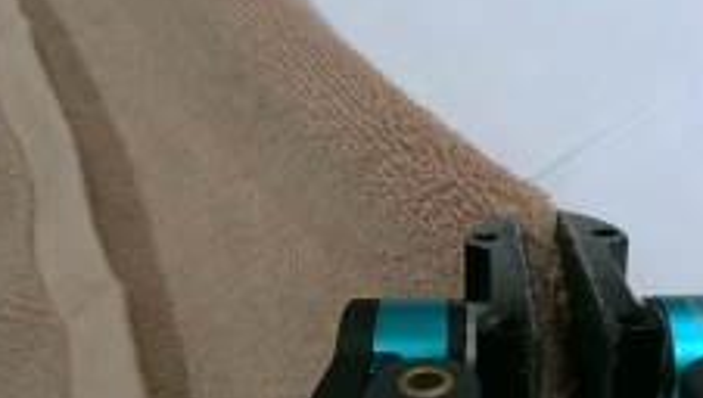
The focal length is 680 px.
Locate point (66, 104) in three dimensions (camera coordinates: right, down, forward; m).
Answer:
(-0.108, -0.036, 0.287)

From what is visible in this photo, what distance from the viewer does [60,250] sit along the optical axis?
0.239 meters

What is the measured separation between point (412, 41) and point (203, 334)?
136 mm

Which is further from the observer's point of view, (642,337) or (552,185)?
(552,185)

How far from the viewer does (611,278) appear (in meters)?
0.085

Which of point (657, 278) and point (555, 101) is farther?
point (555, 101)

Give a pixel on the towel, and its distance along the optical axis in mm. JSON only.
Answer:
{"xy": [197, 188], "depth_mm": 237}

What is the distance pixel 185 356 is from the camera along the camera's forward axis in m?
0.204

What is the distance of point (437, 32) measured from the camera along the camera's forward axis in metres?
0.268

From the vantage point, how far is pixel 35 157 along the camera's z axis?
26.9 centimetres

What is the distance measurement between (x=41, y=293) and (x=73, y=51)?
11.8cm

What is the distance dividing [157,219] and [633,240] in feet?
0.506

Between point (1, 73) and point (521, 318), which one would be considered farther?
point (1, 73)

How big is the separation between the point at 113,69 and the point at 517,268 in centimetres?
23.5

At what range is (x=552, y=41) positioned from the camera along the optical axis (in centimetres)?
24.6

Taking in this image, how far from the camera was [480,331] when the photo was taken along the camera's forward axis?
0.256ft

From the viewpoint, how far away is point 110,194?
253 mm

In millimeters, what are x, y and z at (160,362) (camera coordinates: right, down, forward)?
(-54, 48, 206)
